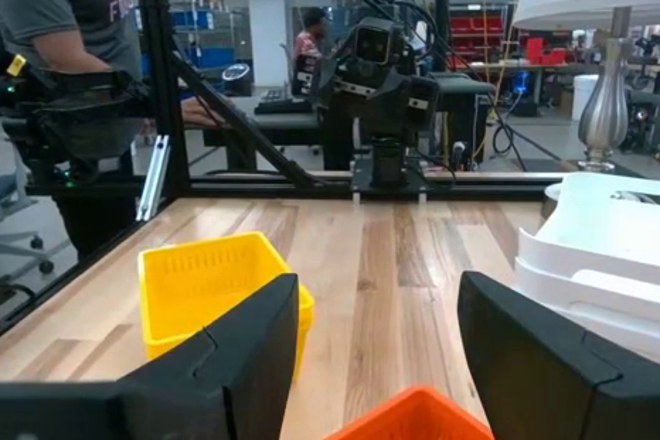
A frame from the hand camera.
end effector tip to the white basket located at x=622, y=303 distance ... 23 cm.
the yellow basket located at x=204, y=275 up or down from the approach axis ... Down.
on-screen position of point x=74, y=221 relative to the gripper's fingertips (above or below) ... Above.
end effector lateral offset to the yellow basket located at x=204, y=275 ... Left by 14 cm.
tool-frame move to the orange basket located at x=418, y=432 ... Right by 3 cm, down by 15 cm, forward by 10 cm.
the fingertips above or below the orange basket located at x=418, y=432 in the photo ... Above.
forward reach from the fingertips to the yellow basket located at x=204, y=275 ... 30 cm.
